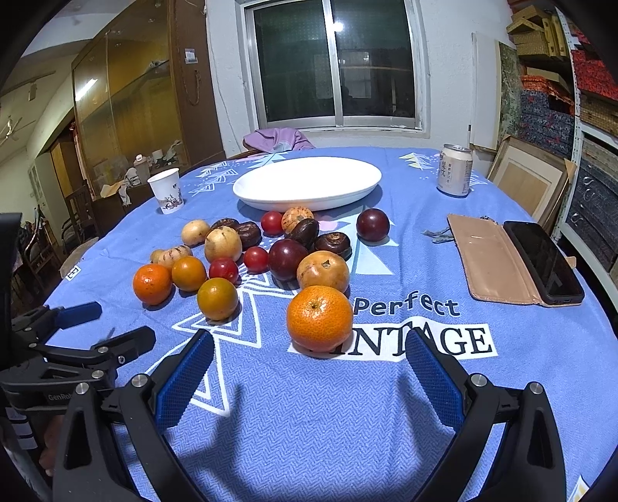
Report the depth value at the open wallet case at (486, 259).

22 centimeters

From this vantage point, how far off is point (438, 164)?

51 centimeters

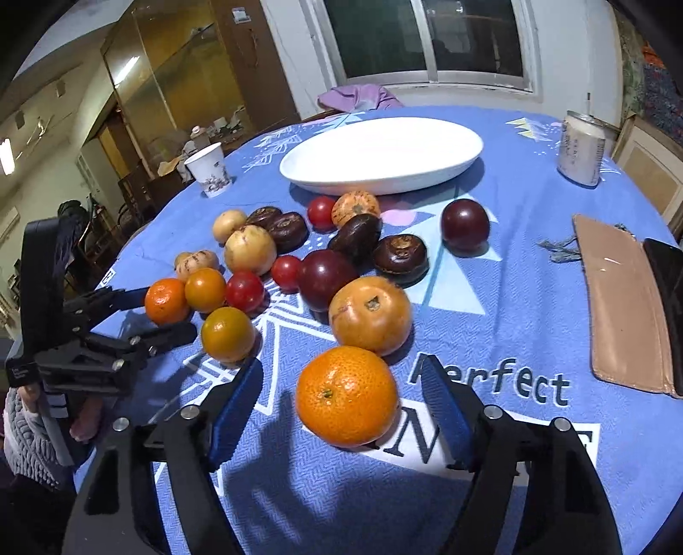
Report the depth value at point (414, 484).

9 centimeters

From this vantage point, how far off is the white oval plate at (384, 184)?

21 centimeters

